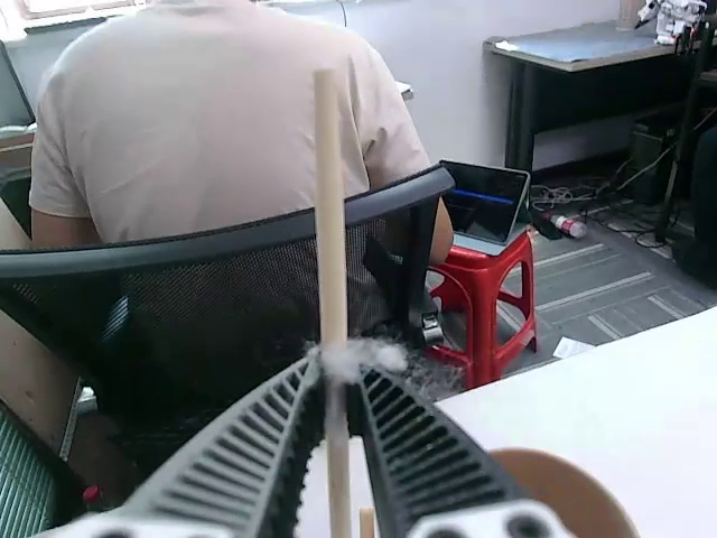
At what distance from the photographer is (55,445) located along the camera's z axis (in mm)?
1023

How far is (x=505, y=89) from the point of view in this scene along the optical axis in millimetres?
2177

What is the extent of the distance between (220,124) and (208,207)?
0.09 m

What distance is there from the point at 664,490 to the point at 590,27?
7.312 ft

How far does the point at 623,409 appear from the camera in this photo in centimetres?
44.0

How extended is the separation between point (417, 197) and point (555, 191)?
2.19m

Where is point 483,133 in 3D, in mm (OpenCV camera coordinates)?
(548, -597, 2240)

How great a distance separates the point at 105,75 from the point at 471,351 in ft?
3.50

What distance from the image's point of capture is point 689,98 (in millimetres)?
1802

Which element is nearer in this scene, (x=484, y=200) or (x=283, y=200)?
(x=283, y=200)

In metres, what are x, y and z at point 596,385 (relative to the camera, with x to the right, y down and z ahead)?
(0.218, 0.106, 0.466)

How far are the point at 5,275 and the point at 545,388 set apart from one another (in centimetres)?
47.5

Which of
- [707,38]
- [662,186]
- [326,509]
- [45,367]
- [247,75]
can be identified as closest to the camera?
[326,509]

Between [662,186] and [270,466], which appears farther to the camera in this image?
[662,186]

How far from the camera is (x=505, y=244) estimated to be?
124.1cm

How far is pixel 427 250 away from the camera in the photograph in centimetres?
57.9

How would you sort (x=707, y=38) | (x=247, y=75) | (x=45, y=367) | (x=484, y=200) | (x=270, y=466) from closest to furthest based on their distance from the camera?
(x=270, y=466), (x=247, y=75), (x=45, y=367), (x=484, y=200), (x=707, y=38)

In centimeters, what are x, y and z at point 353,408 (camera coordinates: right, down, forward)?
(-0.1, 3.4, 12.5)

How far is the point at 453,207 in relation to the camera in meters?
1.32

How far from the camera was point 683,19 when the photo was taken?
5.726 feet

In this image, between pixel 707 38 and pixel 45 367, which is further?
pixel 707 38

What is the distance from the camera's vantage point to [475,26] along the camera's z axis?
2.02m

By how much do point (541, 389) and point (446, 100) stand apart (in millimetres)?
1848
